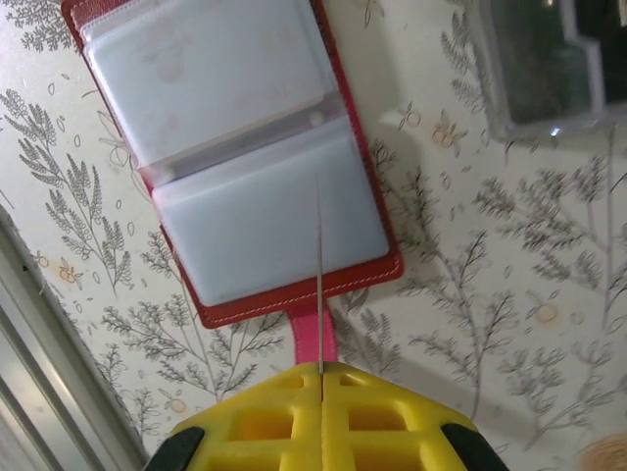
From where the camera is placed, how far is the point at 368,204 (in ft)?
0.54

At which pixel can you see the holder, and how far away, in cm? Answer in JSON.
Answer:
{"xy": [245, 147], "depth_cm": 16.3}

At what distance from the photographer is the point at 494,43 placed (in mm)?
147

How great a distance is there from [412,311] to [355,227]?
0.05m

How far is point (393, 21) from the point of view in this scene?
0.492 ft

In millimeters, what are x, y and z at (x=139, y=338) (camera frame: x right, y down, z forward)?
(-98, 57, 211)

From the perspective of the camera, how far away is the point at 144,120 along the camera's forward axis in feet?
0.54

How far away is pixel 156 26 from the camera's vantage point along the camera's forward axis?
15.2 cm

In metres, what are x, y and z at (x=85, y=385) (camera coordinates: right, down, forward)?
(-0.138, 0.090, 0.227)

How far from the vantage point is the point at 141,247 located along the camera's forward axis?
0.19 meters

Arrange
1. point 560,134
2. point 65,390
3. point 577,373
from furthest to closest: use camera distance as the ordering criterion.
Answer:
point 65,390 → point 577,373 → point 560,134

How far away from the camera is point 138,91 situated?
0.16m

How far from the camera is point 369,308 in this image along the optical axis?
18.7cm

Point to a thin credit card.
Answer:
(319, 275)

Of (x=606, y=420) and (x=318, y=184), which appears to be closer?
(x=318, y=184)

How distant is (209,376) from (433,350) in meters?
0.12

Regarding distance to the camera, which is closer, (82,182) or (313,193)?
(313,193)

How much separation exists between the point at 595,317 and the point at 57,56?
27.3 centimetres

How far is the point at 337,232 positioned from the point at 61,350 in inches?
7.09
